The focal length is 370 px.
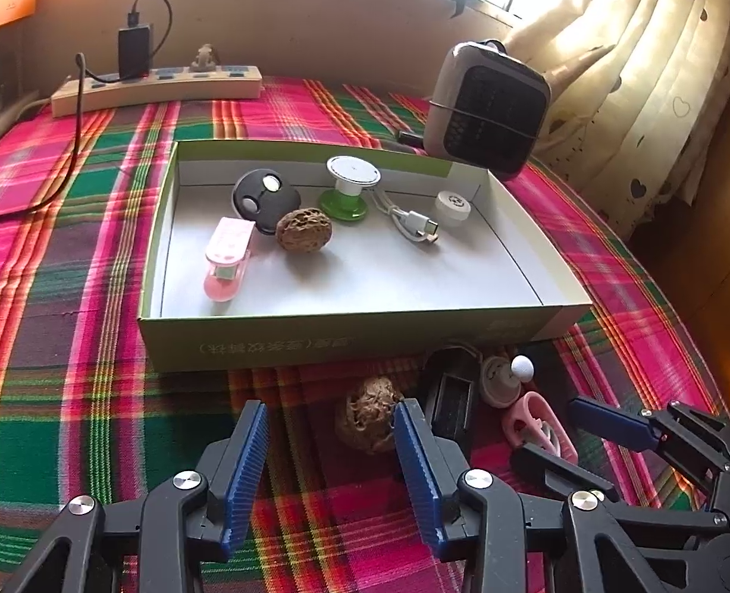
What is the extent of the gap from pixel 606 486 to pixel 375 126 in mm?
395

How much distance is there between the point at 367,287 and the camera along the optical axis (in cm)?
20.0

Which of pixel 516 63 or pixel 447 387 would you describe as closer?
pixel 447 387

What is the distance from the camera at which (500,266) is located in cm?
25.2

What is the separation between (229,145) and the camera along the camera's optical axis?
0.21 meters

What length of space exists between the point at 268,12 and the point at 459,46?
0.32 m

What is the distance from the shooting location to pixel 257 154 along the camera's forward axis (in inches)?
8.66

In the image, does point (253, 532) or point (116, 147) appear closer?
point (253, 532)

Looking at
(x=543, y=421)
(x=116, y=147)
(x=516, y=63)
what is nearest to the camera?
(x=543, y=421)

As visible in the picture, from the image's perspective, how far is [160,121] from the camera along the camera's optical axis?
0.29 m

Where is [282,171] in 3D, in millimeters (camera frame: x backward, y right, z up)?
(-235, -55, 85)

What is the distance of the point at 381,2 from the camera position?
439 mm

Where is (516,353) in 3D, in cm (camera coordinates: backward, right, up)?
(-20.1, 8.9, -3.2)

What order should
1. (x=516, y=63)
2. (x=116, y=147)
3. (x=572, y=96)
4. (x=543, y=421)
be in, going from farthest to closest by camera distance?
(x=572, y=96) → (x=516, y=63) → (x=116, y=147) → (x=543, y=421)

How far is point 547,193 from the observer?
0.42m

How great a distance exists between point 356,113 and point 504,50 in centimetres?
19.4

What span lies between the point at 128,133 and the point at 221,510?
13.09 inches

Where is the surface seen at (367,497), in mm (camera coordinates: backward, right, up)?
(-126, 3, -77)

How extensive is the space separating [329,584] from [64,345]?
0.15 metres

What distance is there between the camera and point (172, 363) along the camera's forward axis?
0.13 m

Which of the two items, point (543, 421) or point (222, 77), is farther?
point (222, 77)

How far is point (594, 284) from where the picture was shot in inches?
11.59

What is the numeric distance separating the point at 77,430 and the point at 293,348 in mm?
98
